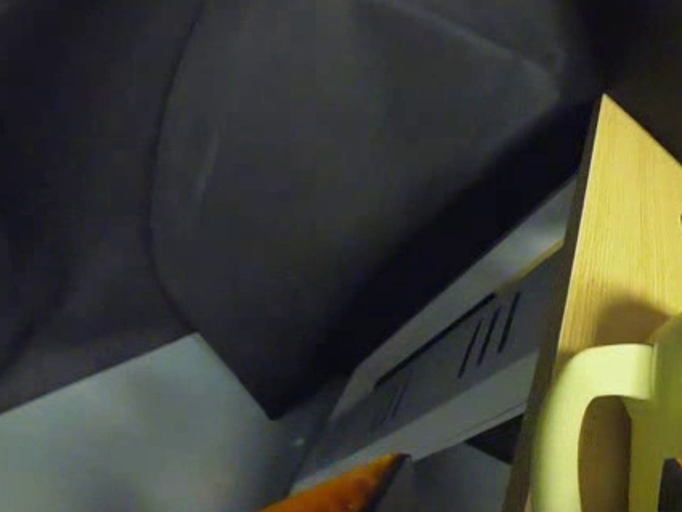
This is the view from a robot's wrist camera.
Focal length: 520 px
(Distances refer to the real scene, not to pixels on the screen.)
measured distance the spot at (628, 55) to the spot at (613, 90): 5 cm.
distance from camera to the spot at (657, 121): 45 cm.
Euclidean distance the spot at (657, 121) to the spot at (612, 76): 8 cm.
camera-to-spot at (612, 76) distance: 44 cm.
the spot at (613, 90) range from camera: 45 cm.
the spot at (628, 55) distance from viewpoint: 42 cm.
